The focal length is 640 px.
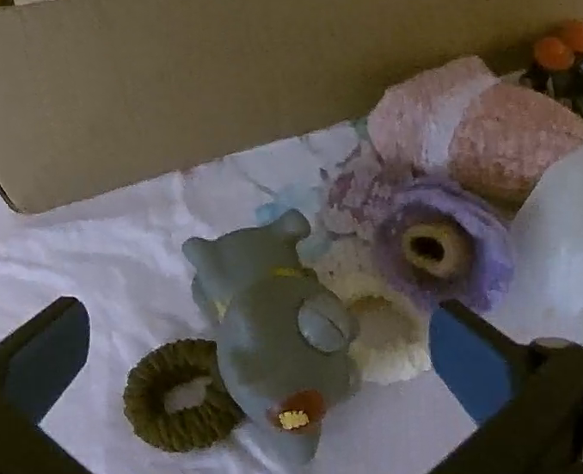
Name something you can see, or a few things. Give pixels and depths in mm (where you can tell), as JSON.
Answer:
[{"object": "cream ring", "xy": [386, 335]}, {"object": "purple knit", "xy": [442, 258], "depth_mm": 200}, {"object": "cardboard box", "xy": [270, 60], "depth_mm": 229}, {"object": "brown ring", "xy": [175, 404]}, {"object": "grey toy", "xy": [279, 335], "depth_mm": 174}]

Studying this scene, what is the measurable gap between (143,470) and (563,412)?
0.538 ft

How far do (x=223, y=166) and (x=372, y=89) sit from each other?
0.072 meters

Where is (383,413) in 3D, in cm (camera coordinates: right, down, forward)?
(3.1, 6.1, 21.3)

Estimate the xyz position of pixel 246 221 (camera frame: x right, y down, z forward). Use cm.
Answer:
(-1.8, -0.6, 25.6)

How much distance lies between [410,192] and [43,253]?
14.9 centimetres

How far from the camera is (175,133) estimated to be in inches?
9.75

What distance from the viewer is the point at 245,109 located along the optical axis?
0.820 feet

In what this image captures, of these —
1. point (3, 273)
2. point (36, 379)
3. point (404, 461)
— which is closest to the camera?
point (36, 379)

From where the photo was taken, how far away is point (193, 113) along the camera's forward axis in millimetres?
242

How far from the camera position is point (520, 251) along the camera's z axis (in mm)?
226

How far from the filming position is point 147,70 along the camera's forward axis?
21.4 cm

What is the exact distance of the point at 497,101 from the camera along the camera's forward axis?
0.762 ft

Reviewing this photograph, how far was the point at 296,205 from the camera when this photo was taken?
25.9cm

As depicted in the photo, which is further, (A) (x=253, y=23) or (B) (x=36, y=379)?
(A) (x=253, y=23)

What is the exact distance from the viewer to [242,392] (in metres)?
0.169

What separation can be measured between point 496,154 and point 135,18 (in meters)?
0.133

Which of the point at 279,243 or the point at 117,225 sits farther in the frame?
the point at 117,225
